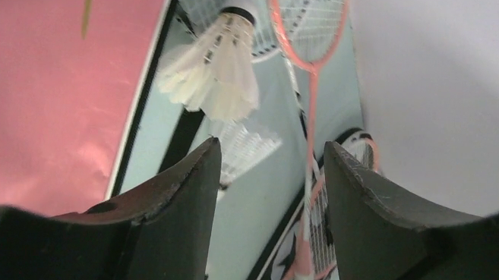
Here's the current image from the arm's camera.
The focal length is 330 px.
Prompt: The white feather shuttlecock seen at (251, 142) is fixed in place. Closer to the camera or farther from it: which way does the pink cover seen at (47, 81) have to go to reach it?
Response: farther

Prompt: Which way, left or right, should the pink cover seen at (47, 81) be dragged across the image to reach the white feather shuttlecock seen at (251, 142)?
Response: right

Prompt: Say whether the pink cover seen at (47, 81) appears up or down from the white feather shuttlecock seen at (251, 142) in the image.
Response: up

